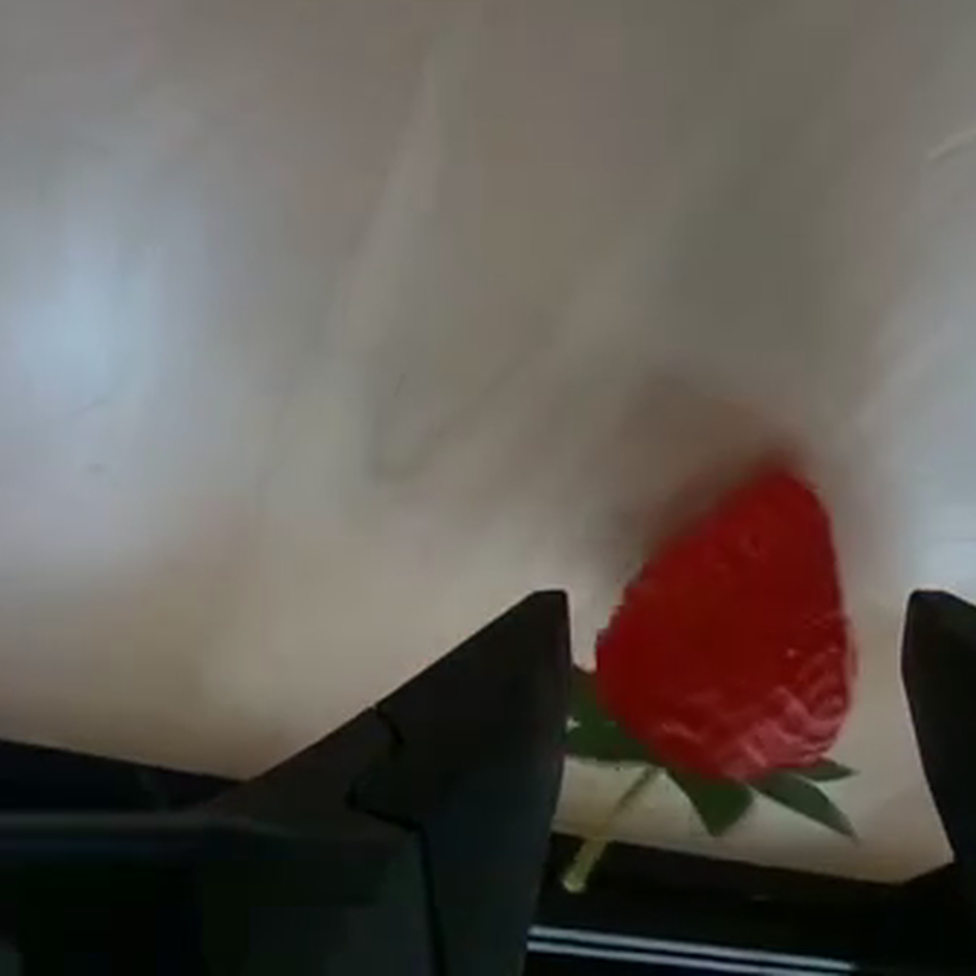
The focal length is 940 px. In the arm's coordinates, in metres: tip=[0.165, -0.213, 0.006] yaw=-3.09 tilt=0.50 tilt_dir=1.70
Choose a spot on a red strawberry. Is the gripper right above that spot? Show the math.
Red strawberry: pixel (728, 624)
Going straight down, the gripper lands at: (711, 603)
Error right in the image: about 0.002 m
Error up in the image: about -0.004 m
Image right, in the arm's axes = (cos(yaw), sin(yaw)) = (cos(-3.09), sin(-3.09)) = (-0.999, -0.052)
Image up, in the arm's axes = (-sin(yaw), cos(yaw)) = (0.052, -0.999)
Move = error right * image right + error up * image up = 0.002 * (-0.999, -0.052) + (-0.004) * (0.052, -0.999) = (-0.002, 0.004) m
New position = tip + move = (0.165, -0.213) + (-0.002, 0.004) = (0.163, -0.209) m
Distance to move = sqrt((-0.002)^2 + 0.004^2) = 0.004 m
Lined up (within 0.02 m)? 0.004 < 0.02, so yes
